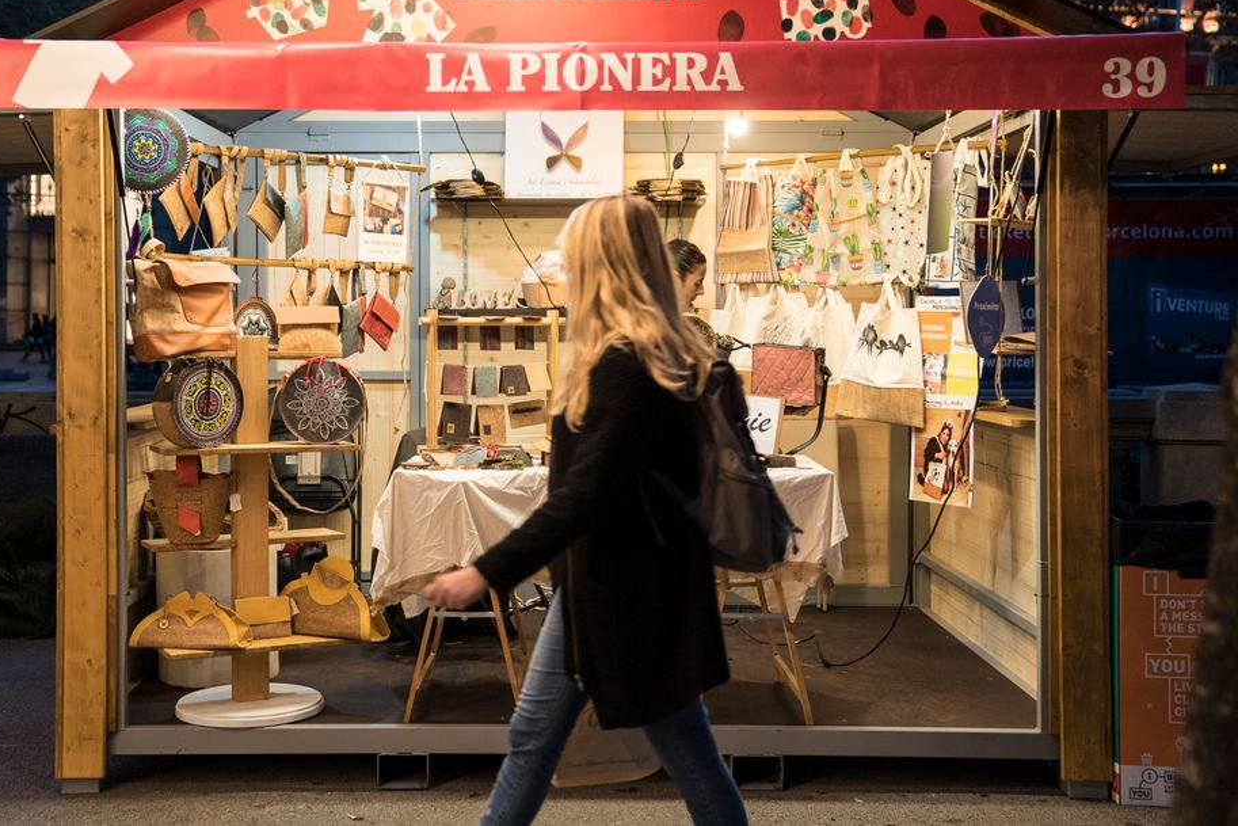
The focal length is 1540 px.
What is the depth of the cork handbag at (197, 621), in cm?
464.0
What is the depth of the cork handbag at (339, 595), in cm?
482.0
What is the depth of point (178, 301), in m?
4.530
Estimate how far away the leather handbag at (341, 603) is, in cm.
482.0
